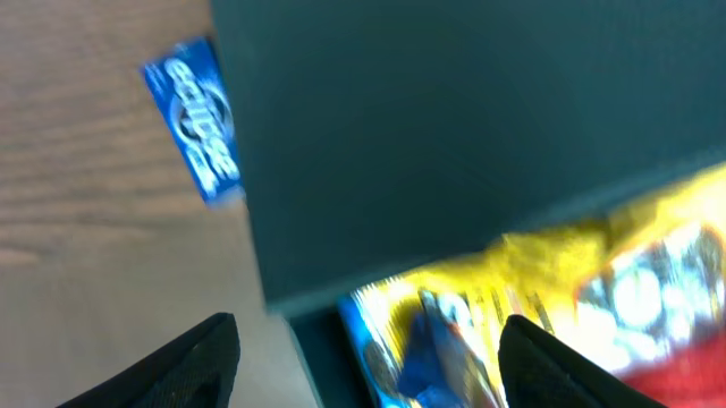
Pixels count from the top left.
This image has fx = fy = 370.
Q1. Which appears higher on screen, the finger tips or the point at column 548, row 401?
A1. the finger tips

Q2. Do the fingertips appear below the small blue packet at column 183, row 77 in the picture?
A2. yes

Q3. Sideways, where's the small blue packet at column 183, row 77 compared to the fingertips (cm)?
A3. 8.9 centimetres left

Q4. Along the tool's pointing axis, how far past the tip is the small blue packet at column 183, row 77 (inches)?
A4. approx. 4.6 inches

